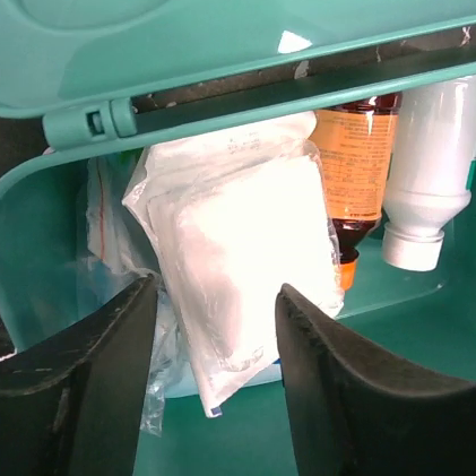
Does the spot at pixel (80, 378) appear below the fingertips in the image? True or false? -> True
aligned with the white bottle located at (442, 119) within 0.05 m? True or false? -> False
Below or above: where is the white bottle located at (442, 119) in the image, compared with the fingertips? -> Above
